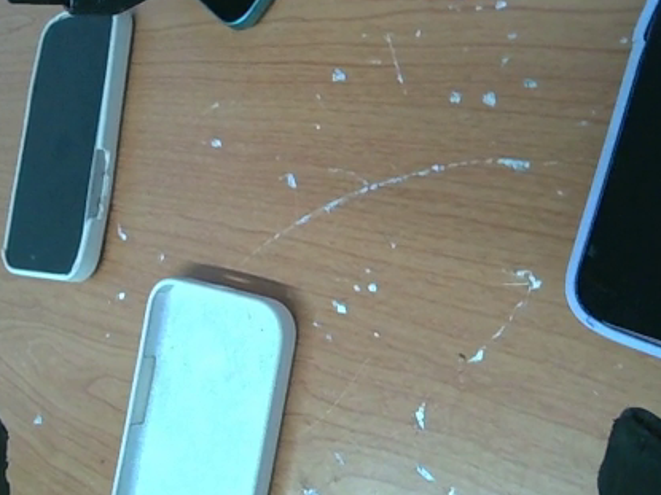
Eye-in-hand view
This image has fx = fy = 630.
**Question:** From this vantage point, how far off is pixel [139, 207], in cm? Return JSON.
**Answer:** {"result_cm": 30.4}

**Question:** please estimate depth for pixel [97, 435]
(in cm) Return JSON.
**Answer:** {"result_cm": 30.2}

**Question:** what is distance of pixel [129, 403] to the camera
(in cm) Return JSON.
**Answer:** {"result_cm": 27.5}

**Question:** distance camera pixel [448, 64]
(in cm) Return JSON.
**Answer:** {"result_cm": 22.1}

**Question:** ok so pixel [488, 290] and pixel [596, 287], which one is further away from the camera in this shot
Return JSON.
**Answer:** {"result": "pixel [488, 290]"}

